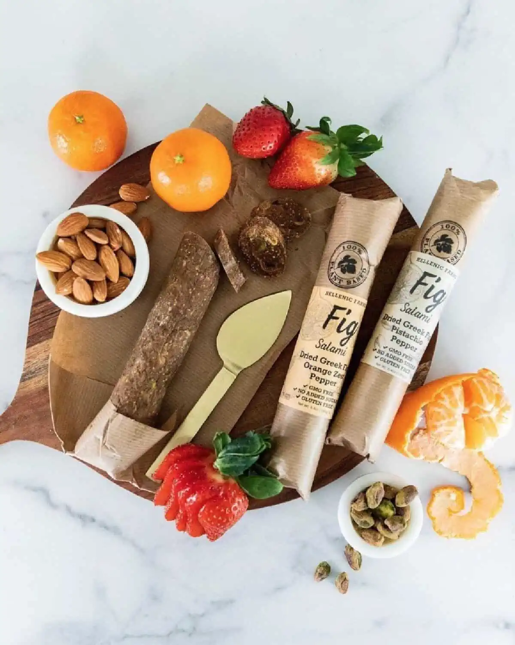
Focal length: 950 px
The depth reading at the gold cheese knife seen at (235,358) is 0.695 m.
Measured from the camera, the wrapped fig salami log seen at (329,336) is 0.664 m away.
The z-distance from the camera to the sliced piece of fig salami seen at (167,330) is 0.672 m.
